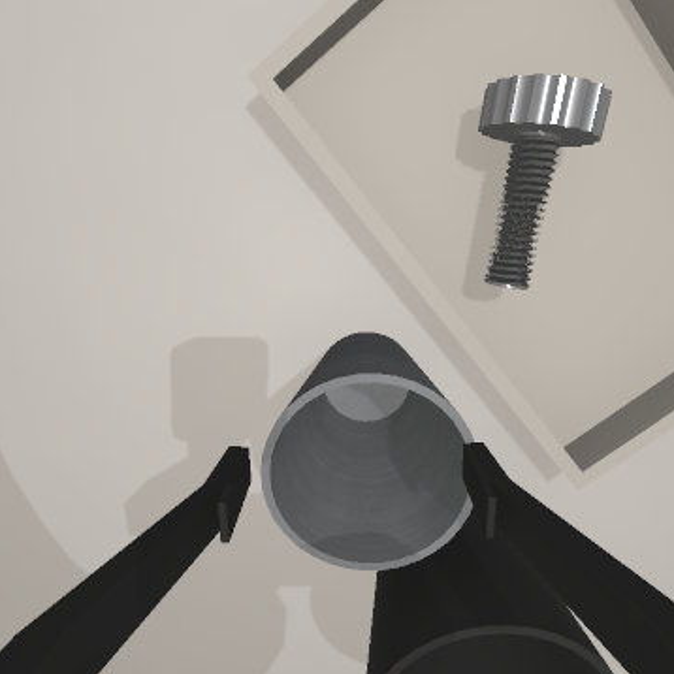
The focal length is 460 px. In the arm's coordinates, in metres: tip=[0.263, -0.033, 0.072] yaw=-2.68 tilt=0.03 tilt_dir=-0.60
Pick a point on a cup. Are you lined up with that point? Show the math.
Cup: at (368, 460)
Spot straight below the gripper: (357, 367)
Error right in the image ~ 0.005 m
Error up in the image ~ -0.034 m
Image right, in the arm's axes = (cos(yaw), sin(yaw)) = (cos(-2.68), sin(-2.68)) = (-0.895, -0.445)
Image up, in the arm's axes = (-sin(yaw), cos(yaw)) = (0.445, -0.895)
Move = error right * image right + error up * image up = 0.005 * (-0.895, -0.445) + (-0.034) * (0.445, -0.895) = (-0.020, 0.028) m
Target = tip + move = (0.263, -0.033) + (-0.020, 0.028) = (0.243, -0.005) m
Length of the move = sqrt((-0.020)**2 + 0.028**2) = 0.034 m
Lined up (within 0.02 m)? 0.034 >= 0.02, so no
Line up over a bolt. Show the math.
Bolt: at (535, 136)
Spot straight below the gripper: (357, 367)
Error right in the image ~ 0.071 m
Error up in the image ~ 0.107 m
Image right, in the arm's axes = (cos(yaw), sin(yaw)) = (cos(-2.68), sin(-2.68)) = (-0.895, -0.445)
Image up, in the arm's axes = (-sin(yaw), cos(yaw)) = (0.445, -0.895)
Move = error right * image right + error up * image up = 0.071 * (-0.895, -0.445) + 0.107 * (0.445, -0.895) = (-0.016, -0.127) m
Target = tip + move = (0.263, -0.033) + (-0.016, -0.127) = (0.247, -0.160) m
Length of the move = sqrt((-0.016)**2 + (-0.127)**2) = 0.128 m
Lined up to begin with (within 0.02 m)? 0.128 >= 0.02, so no
